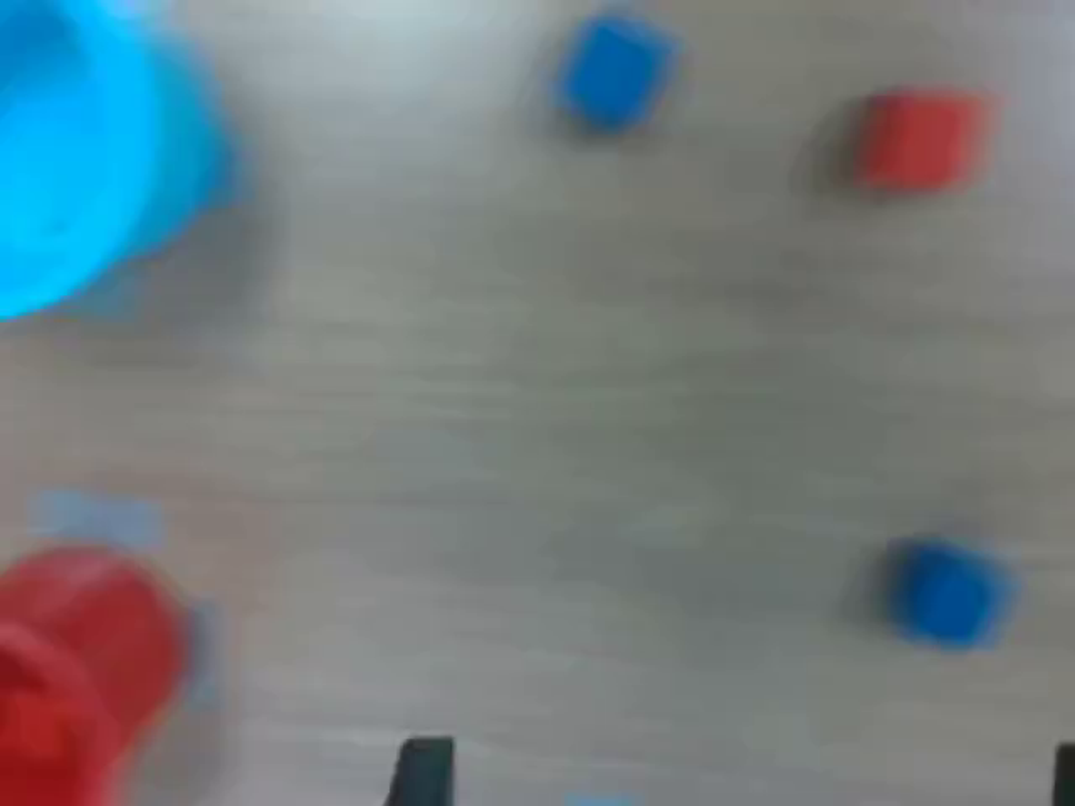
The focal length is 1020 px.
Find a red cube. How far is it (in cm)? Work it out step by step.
Pixel: (924, 133)
Opposite edges: (865, 140), (983, 140)
Apparent span = 983 − 865 = 118 px
Actual span ≈ 3.7 cm
Distance from the camera = focal length × actual span / apparent span = 1020 × 3.7 / 118 = 32.0 cm
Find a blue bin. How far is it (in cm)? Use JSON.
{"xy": [76, 197], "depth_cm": 33.7}
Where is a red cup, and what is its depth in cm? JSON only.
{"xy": [91, 628], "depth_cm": 32.3}
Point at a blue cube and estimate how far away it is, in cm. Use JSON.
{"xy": [617, 71], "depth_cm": 29.6}
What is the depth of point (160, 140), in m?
0.266
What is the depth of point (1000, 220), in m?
0.326
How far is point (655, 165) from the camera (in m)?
0.328
